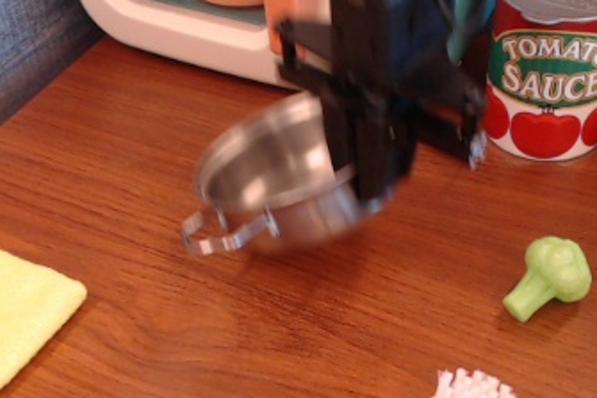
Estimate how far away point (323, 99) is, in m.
0.442
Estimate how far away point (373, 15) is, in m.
0.399
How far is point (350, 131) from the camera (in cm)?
45.1
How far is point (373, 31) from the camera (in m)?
0.404
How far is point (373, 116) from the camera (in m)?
0.433
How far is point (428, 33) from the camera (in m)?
0.424
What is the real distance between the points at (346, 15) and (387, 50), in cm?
2.1
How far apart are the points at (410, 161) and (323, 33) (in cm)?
6.6
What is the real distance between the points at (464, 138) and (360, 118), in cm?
5.3
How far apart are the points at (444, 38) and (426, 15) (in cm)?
2.2
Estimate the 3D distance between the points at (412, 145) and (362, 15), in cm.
6.3
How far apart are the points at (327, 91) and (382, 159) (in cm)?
3.6
